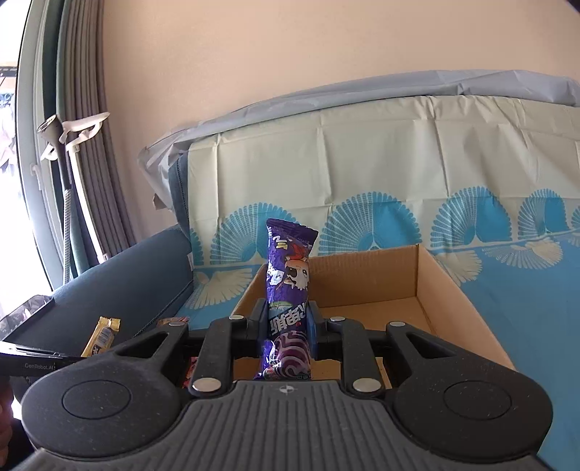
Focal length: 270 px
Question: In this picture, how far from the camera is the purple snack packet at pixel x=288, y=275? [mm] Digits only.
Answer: 142

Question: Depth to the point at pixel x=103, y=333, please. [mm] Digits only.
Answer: 258

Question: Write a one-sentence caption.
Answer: A robot gripper holds a shiny purple packet in front of an open box.

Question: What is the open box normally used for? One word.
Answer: Storage

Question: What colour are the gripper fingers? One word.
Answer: Black

